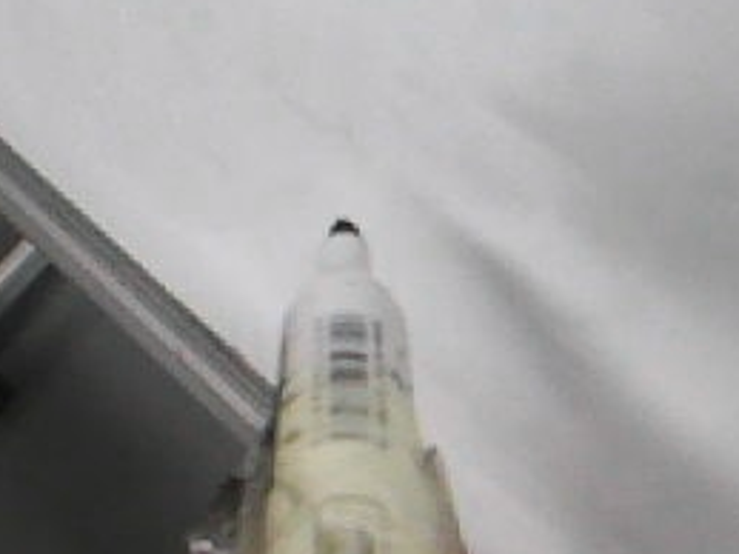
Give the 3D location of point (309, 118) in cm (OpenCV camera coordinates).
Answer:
(-1.0, -2.8, 24.4)

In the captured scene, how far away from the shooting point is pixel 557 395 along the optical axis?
227mm

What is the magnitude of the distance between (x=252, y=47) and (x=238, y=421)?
0.298 ft

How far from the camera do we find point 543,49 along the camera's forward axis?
0.196 metres

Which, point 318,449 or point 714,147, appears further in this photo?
point 714,147

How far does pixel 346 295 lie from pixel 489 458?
10.9cm

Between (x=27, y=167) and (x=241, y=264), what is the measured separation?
8.2 centimetres

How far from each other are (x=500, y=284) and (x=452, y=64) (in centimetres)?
3.7

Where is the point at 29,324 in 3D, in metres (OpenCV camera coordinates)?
(-0.327, 0.046, 1.342)

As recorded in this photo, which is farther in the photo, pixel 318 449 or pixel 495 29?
pixel 495 29

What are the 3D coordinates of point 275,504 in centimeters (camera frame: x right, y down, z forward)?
(-0.8, 2.0, 12.2)

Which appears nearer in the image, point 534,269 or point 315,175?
point 534,269

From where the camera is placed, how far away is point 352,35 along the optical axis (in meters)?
0.225

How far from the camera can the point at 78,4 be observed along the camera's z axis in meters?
0.284

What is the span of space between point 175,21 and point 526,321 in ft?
0.295

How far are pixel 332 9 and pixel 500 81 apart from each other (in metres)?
0.036

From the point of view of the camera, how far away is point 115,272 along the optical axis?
0.322 m

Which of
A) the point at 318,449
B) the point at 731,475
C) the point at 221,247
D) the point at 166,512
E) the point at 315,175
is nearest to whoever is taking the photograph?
the point at 318,449

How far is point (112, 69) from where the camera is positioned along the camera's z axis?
0.940 feet

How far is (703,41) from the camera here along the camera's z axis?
0.577ft

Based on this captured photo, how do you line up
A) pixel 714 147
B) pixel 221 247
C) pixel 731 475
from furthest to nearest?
pixel 221 247 > pixel 731 475 > pixel 714 147

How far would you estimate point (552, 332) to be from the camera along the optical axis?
0.726 ft

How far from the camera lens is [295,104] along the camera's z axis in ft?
0.803
